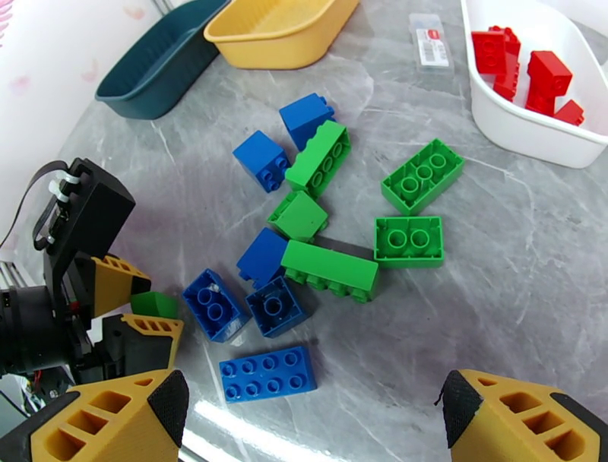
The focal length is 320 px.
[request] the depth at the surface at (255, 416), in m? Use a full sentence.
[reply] The distance from the camera to the surface at (255, 416) is 0.207 m.
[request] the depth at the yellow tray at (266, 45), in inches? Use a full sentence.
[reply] The range from the camera to the yellow tray at (266, 45) is 11.8 in.
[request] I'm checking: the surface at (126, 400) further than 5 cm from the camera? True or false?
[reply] true
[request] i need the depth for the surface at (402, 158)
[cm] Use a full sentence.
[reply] The distance from the camera to the surface at (402, 158) is 26.1 cm.
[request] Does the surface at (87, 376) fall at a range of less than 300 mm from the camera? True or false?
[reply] true
